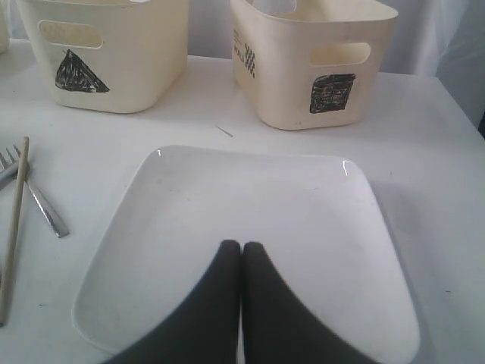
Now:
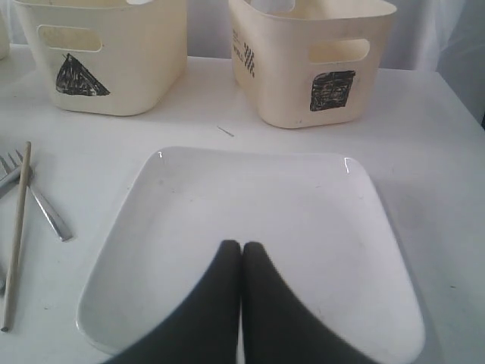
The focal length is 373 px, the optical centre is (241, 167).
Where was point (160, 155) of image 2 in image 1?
[159, 154]
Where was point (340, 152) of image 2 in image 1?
[339, 154]
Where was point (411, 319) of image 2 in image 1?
[407, 323]
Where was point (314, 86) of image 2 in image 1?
[314, 89]
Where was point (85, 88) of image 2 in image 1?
[84, 84]
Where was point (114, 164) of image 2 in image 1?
[113, 162]
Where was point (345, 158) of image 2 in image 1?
[344, 161]
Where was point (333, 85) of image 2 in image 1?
[333, 88]
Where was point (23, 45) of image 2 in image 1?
[24, 40]
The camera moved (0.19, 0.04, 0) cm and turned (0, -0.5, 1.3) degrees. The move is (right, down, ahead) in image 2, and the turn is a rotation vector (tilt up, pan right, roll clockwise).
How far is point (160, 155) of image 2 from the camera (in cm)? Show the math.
Same point in image 1: (159, 154)
Lens distortion: small
With the camera's turn undone = (159, 154) rotated by (0, 0.5, -1.3) degrees = (162, 156)
Shift in x = 162 − 160 = 2 px, too small to triangulate
Estimated depth ≈ 43.2 cm
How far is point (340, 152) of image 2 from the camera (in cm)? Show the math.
Same point in image 1: (339, 154)
Lens distortion: small
With the camera's turn undone = (339, 154) rotated by (0, 0.5, -1.3) degrees = (342, 152)
Shift in x = 342 − 340 = 2 px, too small to triangulate
Estimated depth ≈ 47.3 cm
